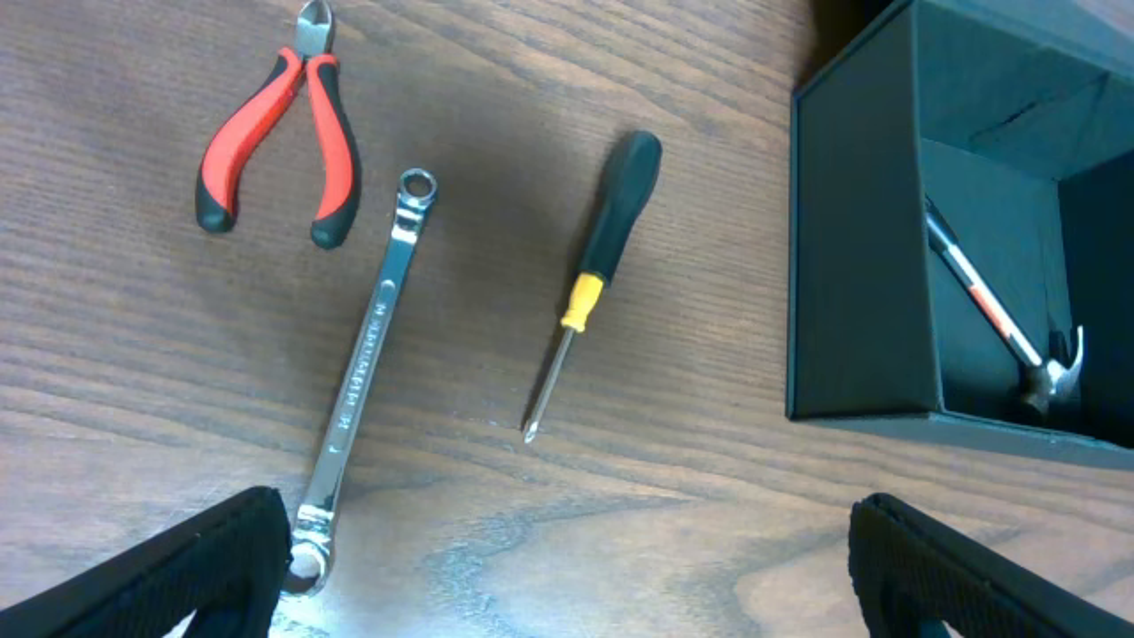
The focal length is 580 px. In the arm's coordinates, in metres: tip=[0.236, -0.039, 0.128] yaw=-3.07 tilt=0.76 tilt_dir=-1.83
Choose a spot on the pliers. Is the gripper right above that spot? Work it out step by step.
Pliers: at (333, 160)
Where the gripper would land: (461, 491)
Error right in the image ≈ -0.059 m
Error up in the image ≈ 0.127 m
Image right, in the arm's axes = (cos(yaw), sin(yaw)) = (cos(-3.07), sin(-3.07)) = (-0.997, -0.072)
Image up, in the arm's axes = (-sin(yaw), cos(yaw)) = (0.072, -0.997)
Move = error right * image right + error up * image up = -0.059 * (-0.997, -0.072) + 0.127 * (0.072, -0.997) = (0.068, -0.122) m
Goal = tip + move = (0.236, -0.039) + (0.068, -0.122) = (0.304, -0.161) m
Length of the move = sqrt(0.068^2 + (-0.122)^2) = 0.140 m
Lined up (within 0.02 m)? 0.140 >= 0.02, so no
